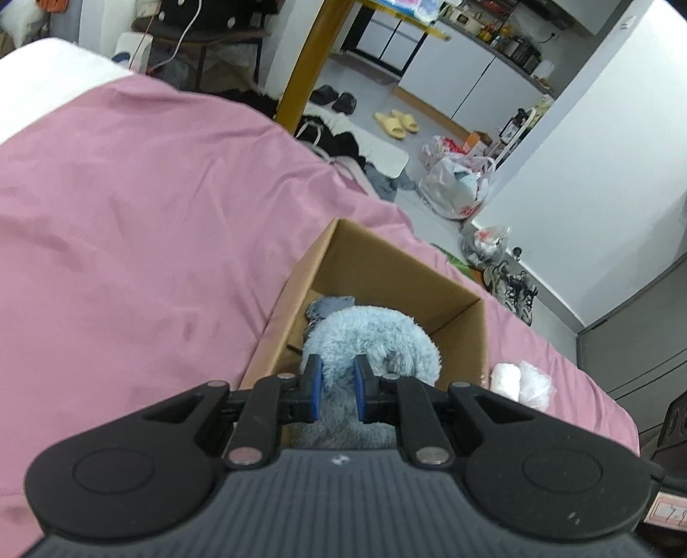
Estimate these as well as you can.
The point at column 515, row 368 sits 0.334 m from the camera.
The point at column 515, row 368 lies at a distance from the point at column 395, row 287 of about 0.197 m.
The image puts the point at column 612, row 293 at a depth of 1.113 m.
From the lens, the point at column 225, row 81 is about 1.033 m away.
The camera's distance to the point at column 379, row 184 comes out to 1.244 m.
The distance from the point at column 225, row 81 to the point at column 103, row 173 is 1.046 m.
